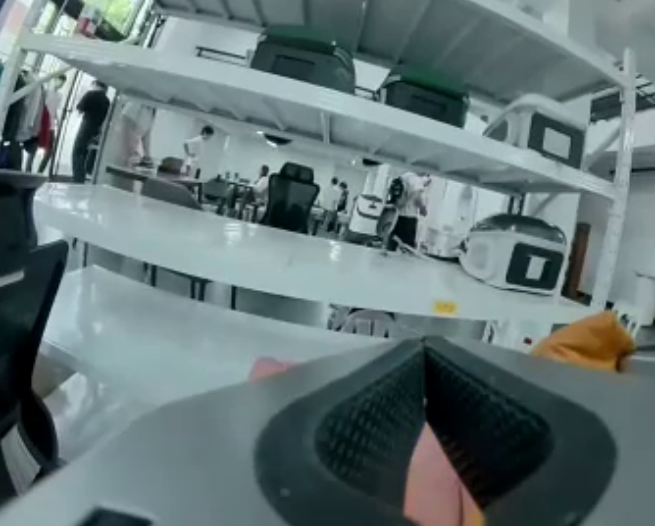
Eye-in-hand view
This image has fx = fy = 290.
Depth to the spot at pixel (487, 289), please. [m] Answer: 0.835 m
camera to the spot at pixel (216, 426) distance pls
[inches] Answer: 2.7 in
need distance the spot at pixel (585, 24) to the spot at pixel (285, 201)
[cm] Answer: 266.4 cm
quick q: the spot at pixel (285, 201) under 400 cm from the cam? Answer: yes
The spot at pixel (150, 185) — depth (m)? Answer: 1.281 m
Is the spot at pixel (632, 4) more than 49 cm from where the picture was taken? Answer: yes
